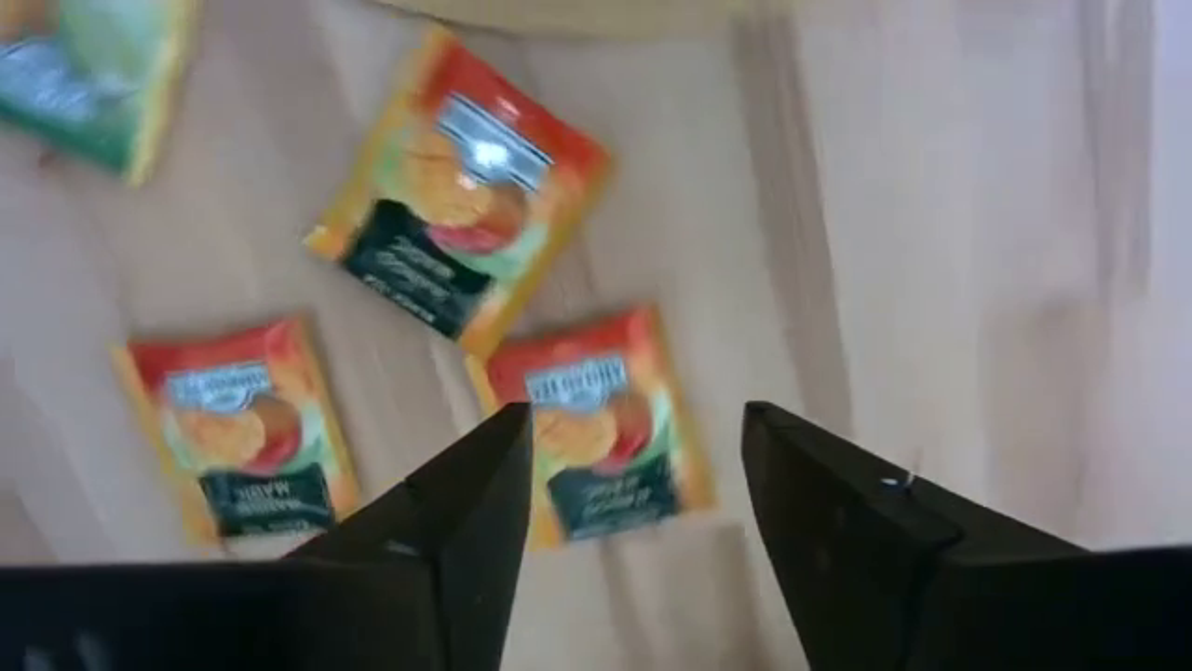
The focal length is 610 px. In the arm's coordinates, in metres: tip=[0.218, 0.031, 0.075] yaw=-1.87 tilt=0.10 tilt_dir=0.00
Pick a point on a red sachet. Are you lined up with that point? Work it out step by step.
Red sachet: at (595, 427)
Where the gripper would land: (634, 318)
Offset right in the picture ~ -0.013 m
Offset up in the picture ~ -0.037 m
Picture right, in the arm's axes = (cos(yaw), sin(yaw)) = (cos(-1.87), sin(-1.87)) = (-0.295, -0.956)
Picture up, in the arm's axes = (-sin(yaw), cos(yaw)) = (0.956, -0.295)
Move = offset right * picture right + offset up * picture up = -0.013 * (-0.295, -0.956) + (-0.037) * (0.956, -0.295) = (-0.032, 0.023) m
Goal = tip + move = (0.218, 0.031) + (-0.032, 0.023) = (0.186, 0.054) m
Length of the move = sqrt((-0.032)**2 + 0.023**2) = 0.039 m
Lined up (within 0.02 m)? 0.039 >= 0.02, so no
